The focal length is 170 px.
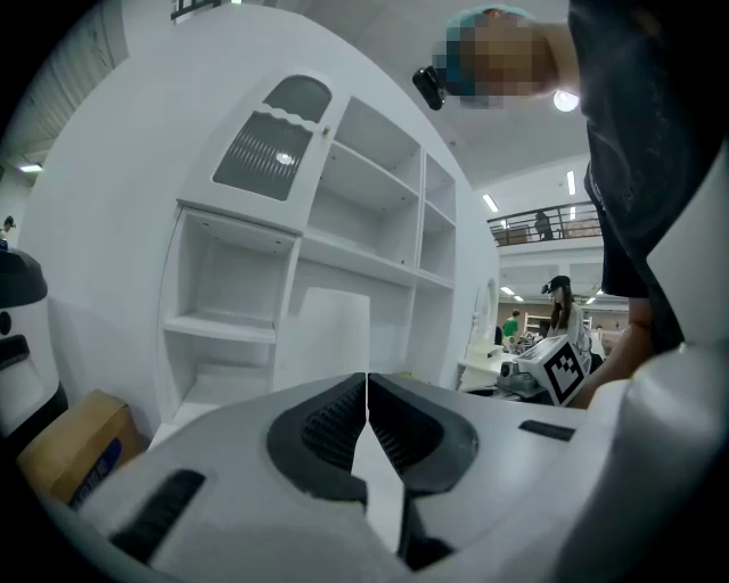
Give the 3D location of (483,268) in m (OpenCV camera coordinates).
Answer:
(1.188, -0.227, 1.540)

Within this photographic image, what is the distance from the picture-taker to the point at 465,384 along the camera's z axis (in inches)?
48.09

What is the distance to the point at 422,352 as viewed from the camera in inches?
33.29

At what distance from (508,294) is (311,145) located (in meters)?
6.410

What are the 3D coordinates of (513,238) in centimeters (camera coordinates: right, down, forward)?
(356.3, -126.3, 333.5)

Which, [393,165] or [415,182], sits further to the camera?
[393,165]

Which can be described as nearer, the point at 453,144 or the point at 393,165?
the point at 393,165

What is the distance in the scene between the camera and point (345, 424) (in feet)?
0.269

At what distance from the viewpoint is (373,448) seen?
0.348 m

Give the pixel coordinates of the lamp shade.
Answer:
(325,335)

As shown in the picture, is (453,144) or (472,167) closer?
(453,144)

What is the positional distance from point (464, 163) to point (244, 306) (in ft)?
18.701

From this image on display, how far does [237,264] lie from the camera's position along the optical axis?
0.482 meters

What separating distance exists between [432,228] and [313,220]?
583 millimetres

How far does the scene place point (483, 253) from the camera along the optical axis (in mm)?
1545

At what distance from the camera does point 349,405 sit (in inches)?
3.40

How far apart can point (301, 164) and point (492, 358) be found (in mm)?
2039

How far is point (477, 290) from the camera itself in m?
1.450
